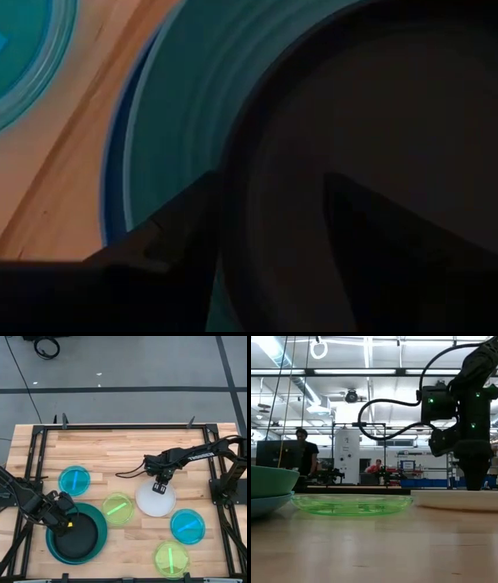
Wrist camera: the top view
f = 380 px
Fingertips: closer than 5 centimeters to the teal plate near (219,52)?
No.
